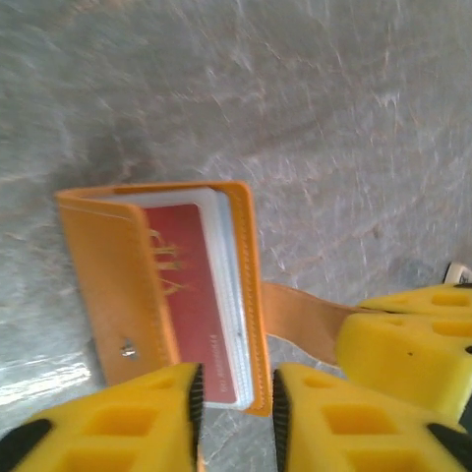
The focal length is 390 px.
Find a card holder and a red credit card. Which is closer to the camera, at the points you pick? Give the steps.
Card holder: pixel (120, 276), depth ≈ 12.4 cm
Red credit card: pixel (193, 296), depth ≈ 14.5 cm
Comparison: 12.4 < 14.5
Closer to the camera: card holder
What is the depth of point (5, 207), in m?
0.15
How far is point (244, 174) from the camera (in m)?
0.22
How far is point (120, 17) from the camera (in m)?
0.16
